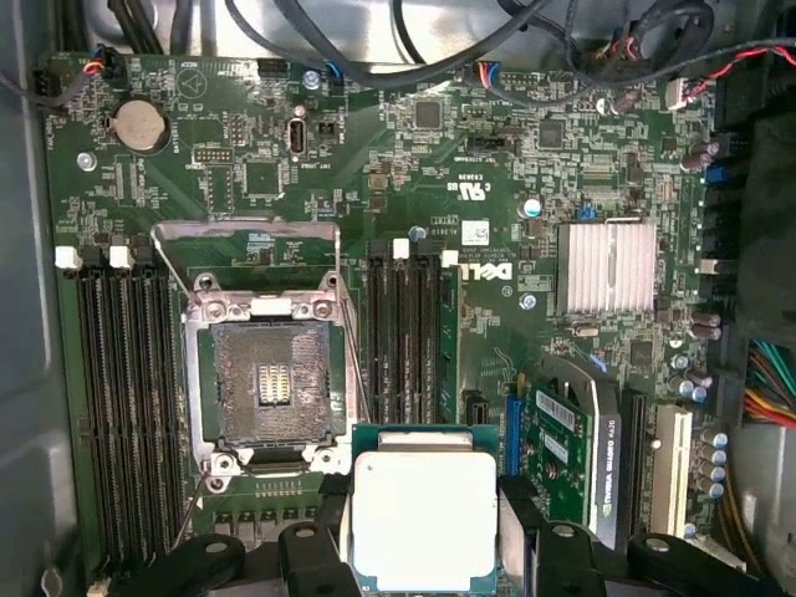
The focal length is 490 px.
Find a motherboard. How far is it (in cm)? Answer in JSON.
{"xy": [302, 255], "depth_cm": 22.3}
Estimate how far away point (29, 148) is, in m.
0.197
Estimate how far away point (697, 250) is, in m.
0.247
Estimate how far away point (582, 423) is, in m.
0.176
